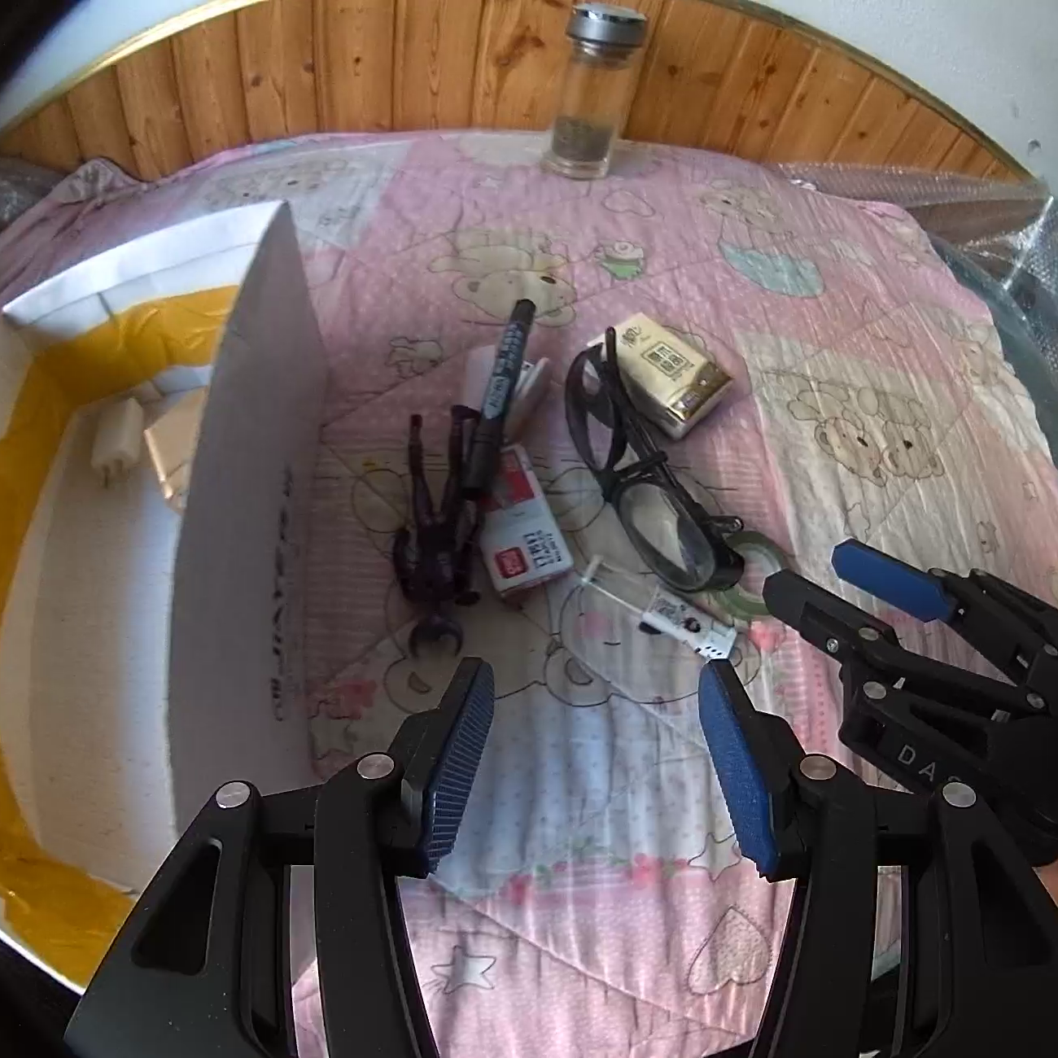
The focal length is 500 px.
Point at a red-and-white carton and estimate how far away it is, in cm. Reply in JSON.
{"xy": [522, 538], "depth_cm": 22.9}
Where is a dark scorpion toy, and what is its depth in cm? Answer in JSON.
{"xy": [432, 530], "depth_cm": 22.0}
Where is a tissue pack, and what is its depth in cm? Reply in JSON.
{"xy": [668, 371], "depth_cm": 27.2}
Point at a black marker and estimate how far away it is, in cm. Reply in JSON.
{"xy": [497, 391], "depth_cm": 23.8}
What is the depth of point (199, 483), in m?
0.110
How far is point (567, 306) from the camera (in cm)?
31.4
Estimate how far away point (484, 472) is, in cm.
22.0
